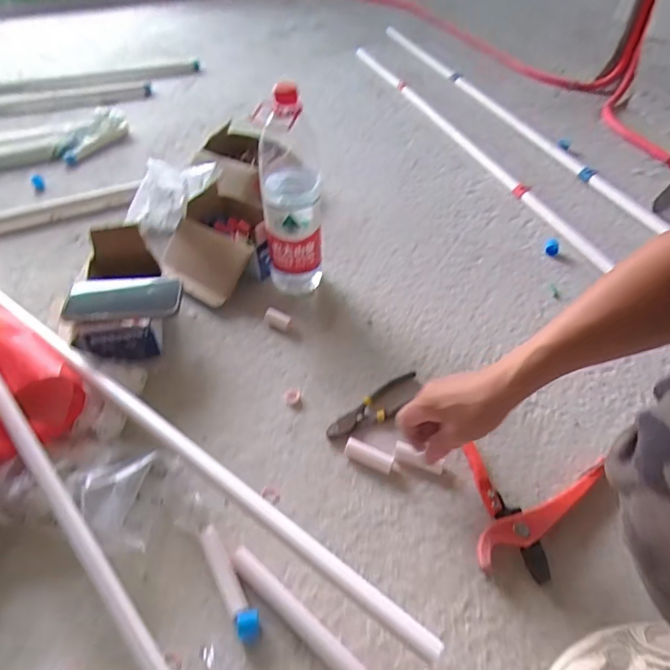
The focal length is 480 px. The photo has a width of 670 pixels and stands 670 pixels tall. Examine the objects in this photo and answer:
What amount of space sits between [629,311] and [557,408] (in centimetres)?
25.8

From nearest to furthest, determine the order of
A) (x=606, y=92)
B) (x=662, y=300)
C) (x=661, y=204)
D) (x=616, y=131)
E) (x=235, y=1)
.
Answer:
(x=662, y=300)
(x=661, y=204)
(x=616, y=131)
(x=606, y=92)
(x=235, y=1)

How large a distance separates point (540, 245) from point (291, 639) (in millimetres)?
775

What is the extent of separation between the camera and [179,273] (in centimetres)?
83.9

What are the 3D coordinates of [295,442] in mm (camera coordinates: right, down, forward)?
(-52, 141, 630)

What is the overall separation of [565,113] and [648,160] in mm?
303

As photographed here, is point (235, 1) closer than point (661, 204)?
No

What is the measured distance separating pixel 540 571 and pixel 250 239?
0.679 meters

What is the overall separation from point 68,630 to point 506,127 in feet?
4.296

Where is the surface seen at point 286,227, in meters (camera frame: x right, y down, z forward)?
(-0.072, -0.161, 0.711)

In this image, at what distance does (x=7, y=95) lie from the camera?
132.1cm

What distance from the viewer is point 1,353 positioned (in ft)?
2.027

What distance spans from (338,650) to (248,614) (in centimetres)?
9.5

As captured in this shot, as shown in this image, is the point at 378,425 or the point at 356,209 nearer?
the point at 378,425

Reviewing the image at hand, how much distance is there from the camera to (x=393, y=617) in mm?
402

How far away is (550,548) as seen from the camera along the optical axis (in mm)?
521

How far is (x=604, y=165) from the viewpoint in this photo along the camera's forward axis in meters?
1.103

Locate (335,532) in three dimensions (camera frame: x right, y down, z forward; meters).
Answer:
(0.000, 0.227, 0.548)

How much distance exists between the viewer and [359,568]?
0.523 meters

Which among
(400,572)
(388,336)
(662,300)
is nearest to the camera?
(662,300)

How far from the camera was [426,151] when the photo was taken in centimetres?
115.4

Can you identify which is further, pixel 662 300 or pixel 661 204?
pixel 661 204

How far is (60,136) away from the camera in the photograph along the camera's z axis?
1.173 metres
